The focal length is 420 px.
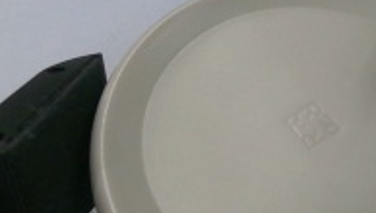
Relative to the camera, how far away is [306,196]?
0.07 metres

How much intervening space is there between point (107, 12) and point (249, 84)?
9.14 inches

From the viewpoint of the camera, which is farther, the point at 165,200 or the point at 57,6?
the point at 57,6

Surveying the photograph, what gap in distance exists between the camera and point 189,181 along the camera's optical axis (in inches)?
2.75

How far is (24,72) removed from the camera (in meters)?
0.27

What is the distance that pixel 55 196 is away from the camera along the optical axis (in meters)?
0.08

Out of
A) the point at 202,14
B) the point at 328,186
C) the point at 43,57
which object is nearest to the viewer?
the point at 328,186

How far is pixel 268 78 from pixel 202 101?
0.043 ft

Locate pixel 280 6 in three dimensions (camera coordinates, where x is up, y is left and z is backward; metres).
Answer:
(0.021, -0.019, -0.085)

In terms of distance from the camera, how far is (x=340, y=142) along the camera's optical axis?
70mm

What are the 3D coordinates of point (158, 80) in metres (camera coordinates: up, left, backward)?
(0.005, 0.005, -0.081)

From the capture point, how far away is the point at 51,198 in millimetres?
75

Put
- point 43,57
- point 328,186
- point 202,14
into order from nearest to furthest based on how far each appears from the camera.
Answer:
point 328,186
point 202,14
point 43,57

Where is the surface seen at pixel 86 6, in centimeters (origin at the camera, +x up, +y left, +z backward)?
(6.6, 6.5, -29.8)

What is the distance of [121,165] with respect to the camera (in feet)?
0.24

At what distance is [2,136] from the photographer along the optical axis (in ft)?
0.23

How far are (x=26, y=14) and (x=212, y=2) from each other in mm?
239

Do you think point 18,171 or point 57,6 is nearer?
point 18,171

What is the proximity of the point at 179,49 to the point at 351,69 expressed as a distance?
3.3 centimetres

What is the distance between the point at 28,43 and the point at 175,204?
242 mm

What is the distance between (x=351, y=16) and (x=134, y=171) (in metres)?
0.05

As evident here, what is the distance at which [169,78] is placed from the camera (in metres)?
0.08
